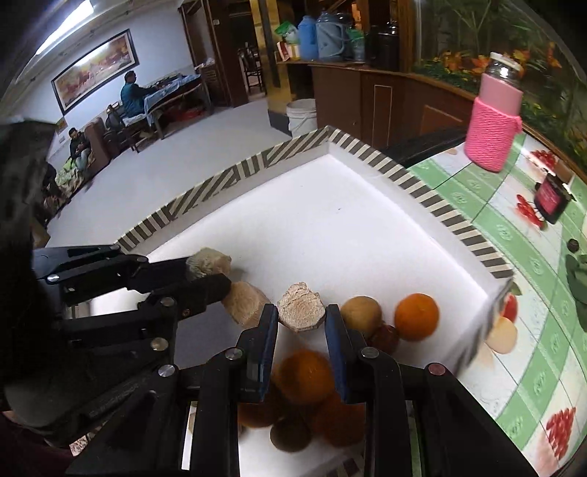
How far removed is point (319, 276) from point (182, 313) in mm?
96

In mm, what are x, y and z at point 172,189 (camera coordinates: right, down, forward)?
(-1086, -542, 1668)

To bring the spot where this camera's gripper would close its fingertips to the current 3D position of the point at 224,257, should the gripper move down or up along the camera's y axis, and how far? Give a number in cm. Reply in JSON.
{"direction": "up", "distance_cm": 3.3}

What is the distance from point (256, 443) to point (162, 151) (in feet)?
10.28

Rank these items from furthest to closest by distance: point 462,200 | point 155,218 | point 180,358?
point 462,200 > point 155,218 > point 180,358

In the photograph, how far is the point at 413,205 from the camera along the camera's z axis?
17.4 cm

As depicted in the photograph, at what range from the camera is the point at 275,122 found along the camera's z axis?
6.536ft

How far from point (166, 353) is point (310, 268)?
115 millimetres

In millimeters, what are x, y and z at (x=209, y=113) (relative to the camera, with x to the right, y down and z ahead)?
(-1433, -2209, 2886)

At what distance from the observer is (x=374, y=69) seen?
0.87 metres

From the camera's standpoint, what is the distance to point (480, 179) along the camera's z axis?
22.7 centimetres

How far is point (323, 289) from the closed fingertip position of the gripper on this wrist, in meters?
0.03

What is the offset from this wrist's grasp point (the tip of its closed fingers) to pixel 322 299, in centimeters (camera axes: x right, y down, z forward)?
(1.5, -0.5, 2.2)

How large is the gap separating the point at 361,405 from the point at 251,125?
271.4 cm

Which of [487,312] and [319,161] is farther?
[319,161]

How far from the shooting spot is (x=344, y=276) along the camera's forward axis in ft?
0.52

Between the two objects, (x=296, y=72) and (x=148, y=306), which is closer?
(x=148, y=306)

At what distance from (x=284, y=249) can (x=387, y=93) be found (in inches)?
50.88

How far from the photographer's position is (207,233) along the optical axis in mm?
189

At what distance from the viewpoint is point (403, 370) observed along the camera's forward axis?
2.68 inches

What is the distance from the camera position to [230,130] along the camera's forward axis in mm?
2254

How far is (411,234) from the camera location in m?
0.17

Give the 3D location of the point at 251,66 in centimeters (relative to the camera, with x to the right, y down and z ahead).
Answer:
(-89.6, -344.1, 305.4)

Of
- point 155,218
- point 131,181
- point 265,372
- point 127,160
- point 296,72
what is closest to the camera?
point 265,372

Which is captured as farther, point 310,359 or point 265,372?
point 310,359

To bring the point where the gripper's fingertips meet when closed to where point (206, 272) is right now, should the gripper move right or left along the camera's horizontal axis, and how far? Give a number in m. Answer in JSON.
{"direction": "left", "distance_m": 0.058}
